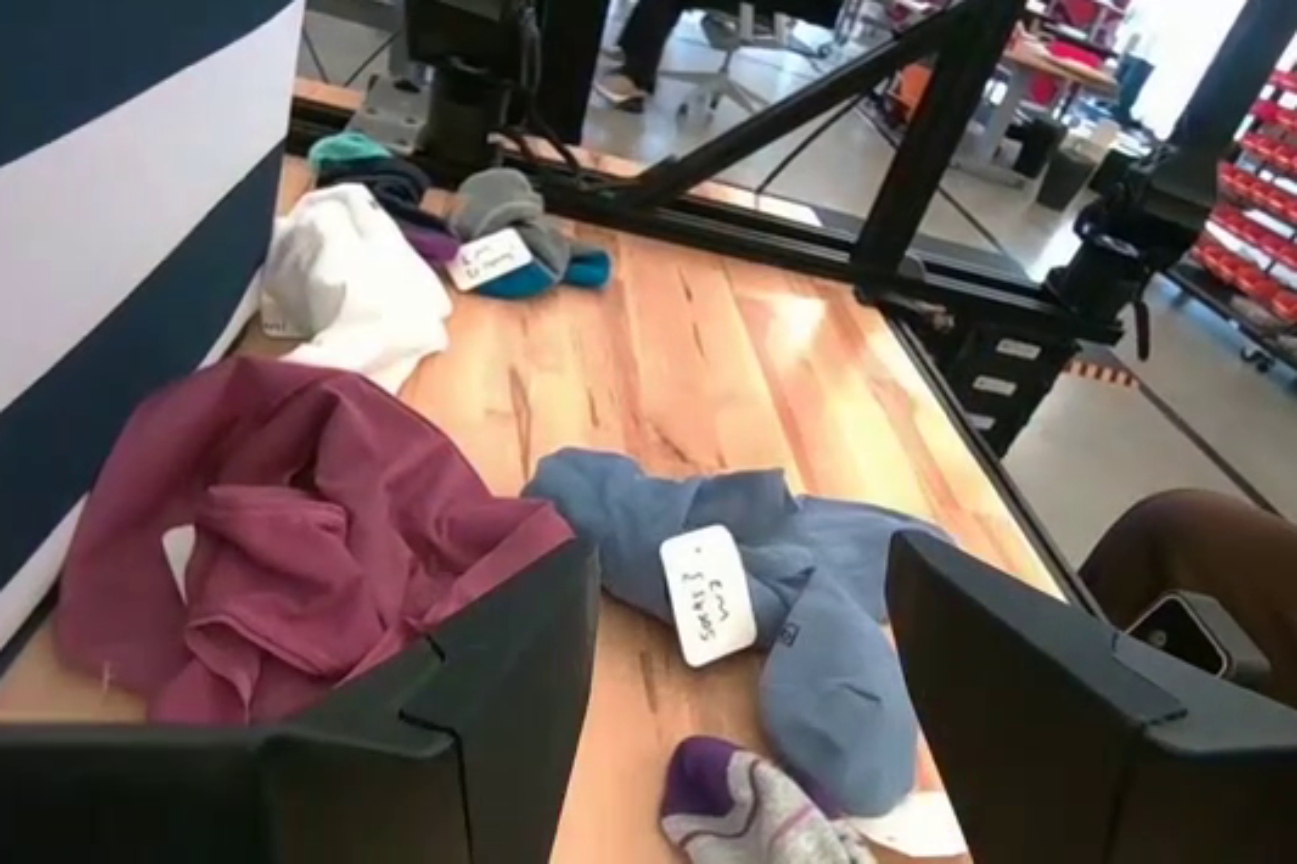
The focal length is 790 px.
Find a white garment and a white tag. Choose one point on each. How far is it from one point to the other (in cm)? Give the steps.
White garment: pixel (358, 300), depth: about 38.8 cm
White tag: pixel (704, 568), depth: about 32.1 cm
Gap in the image plane: about 20.7 cm
Depth gap = 38.8 - 32.1 = 6.7 cm
Straight-line distance = sqrt(gap in the image plane^2 + depth gap^2) = sqrt(20.7^2 + 6.7^2) = 21.8 cm
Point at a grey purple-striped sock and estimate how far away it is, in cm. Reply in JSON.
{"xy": [740, 816], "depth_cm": 24.2}
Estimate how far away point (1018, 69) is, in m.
4.865
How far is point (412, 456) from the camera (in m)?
0.300
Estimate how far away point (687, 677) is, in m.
0.309
